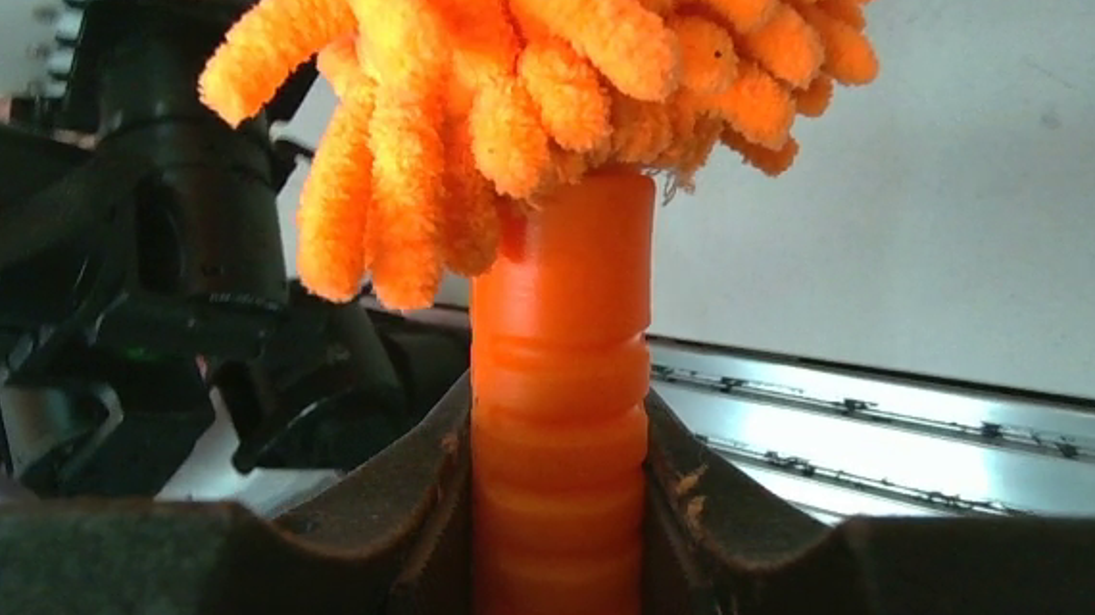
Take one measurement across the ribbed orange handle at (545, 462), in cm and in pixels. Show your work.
Real size ~ 2.2 cm
Edges: (473, 460), (640, 465)
Size in the image = sqrt((640 - 473)**2 + (465 - 460)**2) = 167 px
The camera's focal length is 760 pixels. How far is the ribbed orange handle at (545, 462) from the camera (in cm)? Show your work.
Distance from the camera = focal length * real size / size in the image = 760 * 2.2 / 167 = 10.0 cm
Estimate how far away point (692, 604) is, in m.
0.06
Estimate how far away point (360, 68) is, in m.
0.08
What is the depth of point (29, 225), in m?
0.20
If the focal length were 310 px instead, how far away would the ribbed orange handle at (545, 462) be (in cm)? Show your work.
Distance from the camera = focal length * real size / size in the image = 310 * 2.2 / 167 = 4.1 cm
